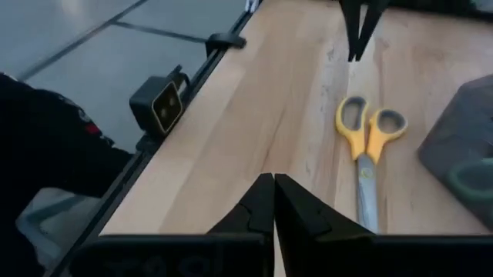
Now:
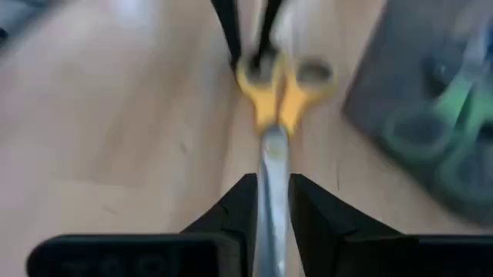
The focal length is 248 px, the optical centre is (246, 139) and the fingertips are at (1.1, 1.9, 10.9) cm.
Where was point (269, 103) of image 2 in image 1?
[360, 140]
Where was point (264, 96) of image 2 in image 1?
[356, 135]
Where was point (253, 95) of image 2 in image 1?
[347, 134]
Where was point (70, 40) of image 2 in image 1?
[226, 84]
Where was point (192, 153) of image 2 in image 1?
[314, 175]
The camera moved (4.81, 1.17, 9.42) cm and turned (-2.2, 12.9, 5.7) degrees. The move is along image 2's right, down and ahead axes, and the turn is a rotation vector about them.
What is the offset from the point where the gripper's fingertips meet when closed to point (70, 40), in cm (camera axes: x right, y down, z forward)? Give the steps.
In image 1: (226, 84)
Lens distortion: small
Corrected for the turn = (226, 84) rotated by (2.2, -12.9, -5.7) degrees = (161, 76)
Shift in x = 161 - 70 = 91 px
Pixels from centre = 161 - 246 = -85 px
Depth = (focal length * move right - pixels from centre * move ahead) / shift = (248 * 4.81 - (-85) * 9.42) / 91 = (1192.88 - (-800.7)) / 91 = 1993.58 / 91 = 21.9 cm
Right of the camera: about -15.7 cm
Down from the camera: about -8.9 cm
Offset = (right, down, depth) - fingertips = (-15.7, -8.9, 21.9) - (1.1, 1.9, 10.9) = (-16.8, -10.8, 11.0) cm
Between the fingers? no
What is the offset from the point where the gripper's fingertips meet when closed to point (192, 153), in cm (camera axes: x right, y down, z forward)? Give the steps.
In image 1: (314, 175)
Lens distortion: small
Corrected for the turn = (314, 175) rotated by (2.2, -12.9, -5.7) degrees = (259, 160)
Shift in x = 259 - 192 = 67 px
Pixels from centre = 259 - 246 = 13 px
Depth = (focal length * move right - pixels from centre * move ahead) / shift = (248 * 4.81 - 13 * 9.42) / 67 = (1192.88 - 122.46) / 67 = 1070.42 / 67 = 16.0 cm
Right of the camera = (x - centre x) * depth / focal length = (192 - 246) * 16.0 / 248 = -3.5 cm
Down from the camera = (y - centre y) * depth / focal length = (153 - 139) * 16.0 / 248 = 0.9 cm
Offset = (right, down, depth) - fingertips = (-3.5, 0.9, 16.0) - (1.1, 1.9, 10.9) = (-4.6, -1.0, 5.1) cm
Between the fingers? no
